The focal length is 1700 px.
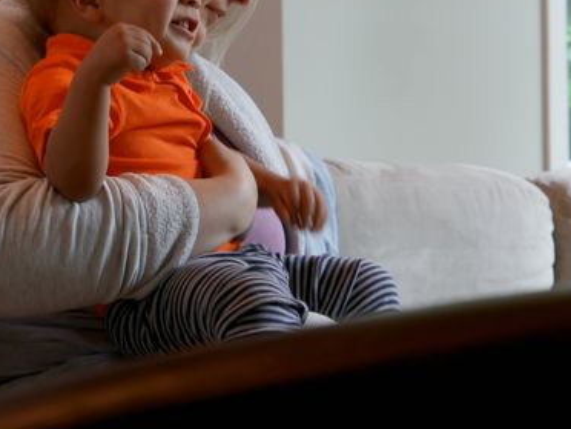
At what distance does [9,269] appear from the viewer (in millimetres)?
1349

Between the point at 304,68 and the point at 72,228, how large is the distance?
11.5 ft

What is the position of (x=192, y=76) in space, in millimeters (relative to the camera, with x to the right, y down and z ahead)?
(-99, -147, 1809)

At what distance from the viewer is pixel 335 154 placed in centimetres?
482

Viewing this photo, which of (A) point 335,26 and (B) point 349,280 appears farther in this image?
(A) point 335,26

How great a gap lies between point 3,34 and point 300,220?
0.38 m

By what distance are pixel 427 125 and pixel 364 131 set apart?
207mm

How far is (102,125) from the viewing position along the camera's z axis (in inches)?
52.8

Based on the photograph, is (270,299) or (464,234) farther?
(464,234)

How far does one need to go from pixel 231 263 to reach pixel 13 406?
107 cm

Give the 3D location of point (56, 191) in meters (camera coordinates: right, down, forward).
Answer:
(-0.18, -0.02, 1.36)

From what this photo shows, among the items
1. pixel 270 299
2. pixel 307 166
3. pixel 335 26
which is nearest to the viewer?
pixel 270 299

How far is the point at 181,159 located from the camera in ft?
5.44

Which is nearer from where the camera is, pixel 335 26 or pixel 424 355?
pixel 424 355

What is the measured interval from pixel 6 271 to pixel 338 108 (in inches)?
140

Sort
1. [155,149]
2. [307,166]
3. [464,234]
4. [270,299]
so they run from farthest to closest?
[464,234]
[307,166]
[155,149]
[270,299]

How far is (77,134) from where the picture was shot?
1.34m

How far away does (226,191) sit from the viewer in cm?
150

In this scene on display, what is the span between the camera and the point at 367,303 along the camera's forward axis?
5.37ft

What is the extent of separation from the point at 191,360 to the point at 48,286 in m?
1.00

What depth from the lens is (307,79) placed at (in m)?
4.82

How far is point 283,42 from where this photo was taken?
15.6 feet

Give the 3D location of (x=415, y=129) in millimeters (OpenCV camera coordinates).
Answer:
(376, -247, 4992)
